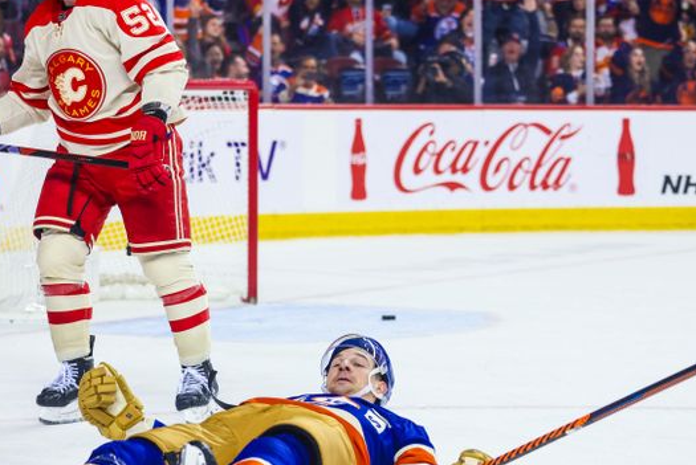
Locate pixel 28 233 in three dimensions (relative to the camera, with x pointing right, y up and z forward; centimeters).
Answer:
(-134, -1, 1415)

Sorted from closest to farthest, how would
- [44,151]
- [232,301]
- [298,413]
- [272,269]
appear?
[298,413] < [44,151] < [232,301] < [272,269]

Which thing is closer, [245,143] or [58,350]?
[58,350]

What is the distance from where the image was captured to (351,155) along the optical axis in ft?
74.9

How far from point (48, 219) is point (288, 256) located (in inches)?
426

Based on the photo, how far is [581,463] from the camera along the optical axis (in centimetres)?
805

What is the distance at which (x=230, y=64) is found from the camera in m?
22.1

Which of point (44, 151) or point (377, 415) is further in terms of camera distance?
point (44, 151)

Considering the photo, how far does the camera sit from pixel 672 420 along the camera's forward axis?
364 inches

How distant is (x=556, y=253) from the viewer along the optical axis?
20289mm

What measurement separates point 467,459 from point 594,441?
157cm

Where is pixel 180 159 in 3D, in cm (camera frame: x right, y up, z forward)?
(-47, 21, 955)

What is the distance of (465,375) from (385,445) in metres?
4.06

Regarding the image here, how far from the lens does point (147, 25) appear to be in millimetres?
9073

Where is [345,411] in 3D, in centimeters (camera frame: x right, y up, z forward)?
(-1, -35, 667)

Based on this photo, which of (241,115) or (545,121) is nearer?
(241,115)

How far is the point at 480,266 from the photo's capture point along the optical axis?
18667mm

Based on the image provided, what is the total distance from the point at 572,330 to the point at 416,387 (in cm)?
291

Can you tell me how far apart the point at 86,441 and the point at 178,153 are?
4.10 feet

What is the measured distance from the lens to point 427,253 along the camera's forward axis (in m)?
20.4

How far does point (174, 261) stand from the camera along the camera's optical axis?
9.40 m

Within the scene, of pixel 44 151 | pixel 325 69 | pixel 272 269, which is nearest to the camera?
pixel 44 151

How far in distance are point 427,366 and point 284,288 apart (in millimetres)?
5260
